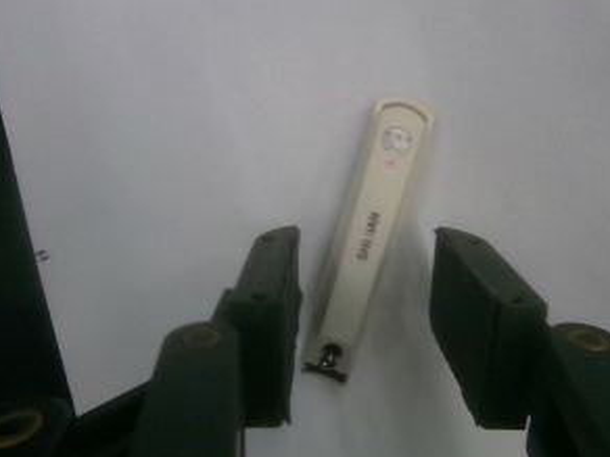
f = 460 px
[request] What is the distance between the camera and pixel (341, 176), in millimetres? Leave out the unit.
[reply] 117
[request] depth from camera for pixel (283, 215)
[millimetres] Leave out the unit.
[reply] 117
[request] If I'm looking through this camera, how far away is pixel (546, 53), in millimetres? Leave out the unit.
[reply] 117
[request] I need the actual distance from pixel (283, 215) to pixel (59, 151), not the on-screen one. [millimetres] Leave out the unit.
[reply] 61
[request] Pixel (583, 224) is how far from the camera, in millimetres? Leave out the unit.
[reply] 113
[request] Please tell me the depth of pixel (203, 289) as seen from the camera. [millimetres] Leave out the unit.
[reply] 116
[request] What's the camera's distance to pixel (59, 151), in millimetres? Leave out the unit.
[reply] 120
